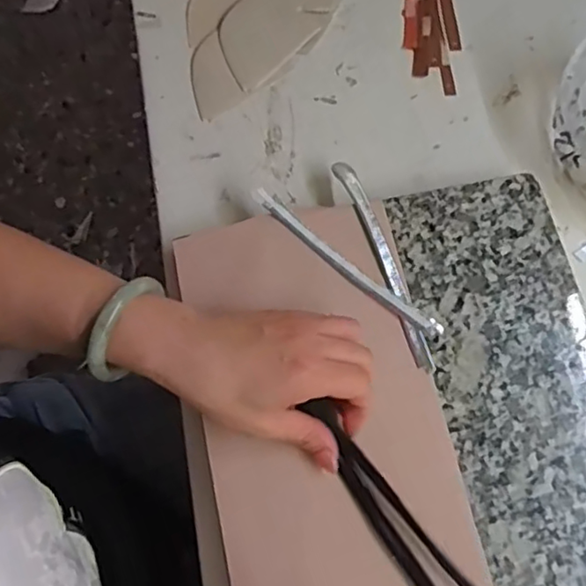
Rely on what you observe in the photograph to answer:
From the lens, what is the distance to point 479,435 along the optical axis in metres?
0.406

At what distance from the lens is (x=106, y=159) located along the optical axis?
4.243 ft

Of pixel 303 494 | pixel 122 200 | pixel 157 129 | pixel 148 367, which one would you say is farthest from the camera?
pixel 122 200

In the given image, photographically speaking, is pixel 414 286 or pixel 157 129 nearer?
pixel 414 286

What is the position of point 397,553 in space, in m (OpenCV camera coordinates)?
(0.064, 0.161, 0.376)

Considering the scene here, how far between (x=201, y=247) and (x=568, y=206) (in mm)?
292

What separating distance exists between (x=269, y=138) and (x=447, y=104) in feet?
0.503

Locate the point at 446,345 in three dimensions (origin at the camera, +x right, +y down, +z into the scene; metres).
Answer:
(0.107, 0.036, 0.423)

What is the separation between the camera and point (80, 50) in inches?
54.72

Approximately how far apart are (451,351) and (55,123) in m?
1.156

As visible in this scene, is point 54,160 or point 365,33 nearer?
point 365,33

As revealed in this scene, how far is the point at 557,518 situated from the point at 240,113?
1.244 ft

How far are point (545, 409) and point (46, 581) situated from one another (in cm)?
31.8

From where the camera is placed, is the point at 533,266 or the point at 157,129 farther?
the point at 157,129

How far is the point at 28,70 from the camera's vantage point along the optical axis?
1.339 meters

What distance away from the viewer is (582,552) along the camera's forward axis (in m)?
0.385

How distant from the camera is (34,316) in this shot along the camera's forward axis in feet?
1.180

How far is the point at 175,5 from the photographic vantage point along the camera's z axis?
0.539 m

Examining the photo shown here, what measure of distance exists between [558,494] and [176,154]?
372 millimetres

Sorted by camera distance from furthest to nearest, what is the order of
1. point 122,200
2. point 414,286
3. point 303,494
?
point 122,200 → point 414,286 → point 303,494

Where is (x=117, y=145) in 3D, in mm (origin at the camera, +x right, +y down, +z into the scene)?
(-374, -314, 1299)

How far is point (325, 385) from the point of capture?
0.353 metres

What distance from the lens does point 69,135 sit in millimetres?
1310
